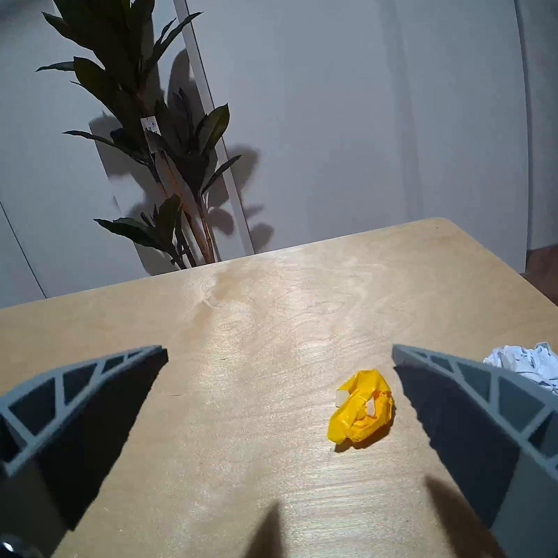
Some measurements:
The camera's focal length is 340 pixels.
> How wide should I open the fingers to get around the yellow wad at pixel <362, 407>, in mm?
45 millimeters
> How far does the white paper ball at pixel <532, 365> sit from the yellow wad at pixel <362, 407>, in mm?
107 millimeters
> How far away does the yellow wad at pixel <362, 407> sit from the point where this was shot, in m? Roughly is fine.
0.19 meters
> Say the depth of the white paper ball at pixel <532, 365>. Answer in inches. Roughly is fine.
7 inches
